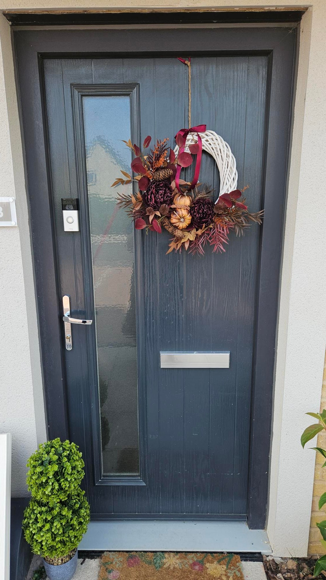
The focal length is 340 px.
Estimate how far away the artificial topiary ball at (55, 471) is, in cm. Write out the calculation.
Opposite edges: (56, 438), (56, 503)
Actual span ≈ 29.8 cm
Apparent span = 503 - 438 = 65 px
Distance = focal length * actual span / apparent span = 340 * 29.8 / 65 = 155.9 cm
